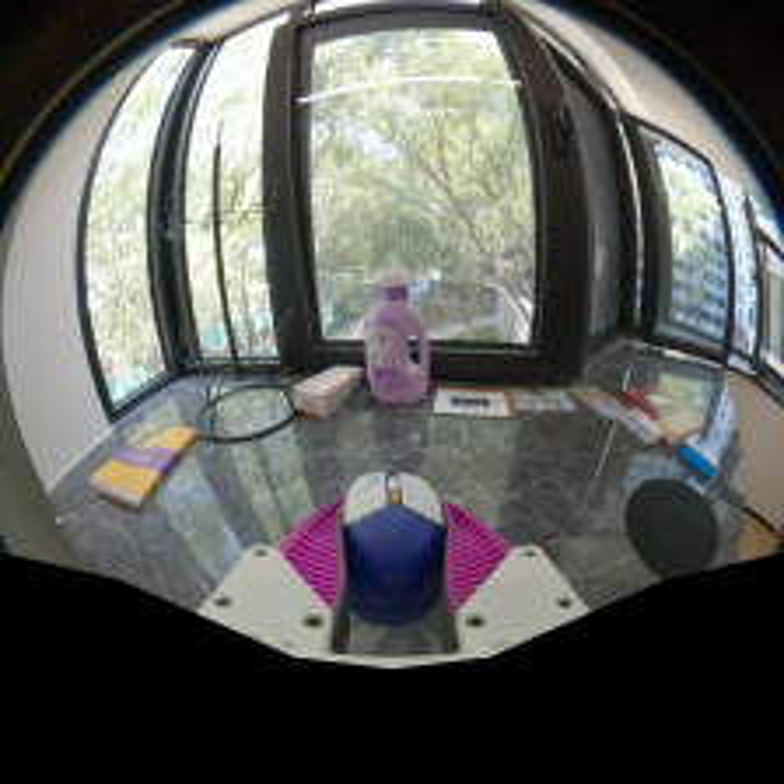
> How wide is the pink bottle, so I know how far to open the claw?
Around 12cm.
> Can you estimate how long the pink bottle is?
Around 27cm.
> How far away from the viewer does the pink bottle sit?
Around 57cm.
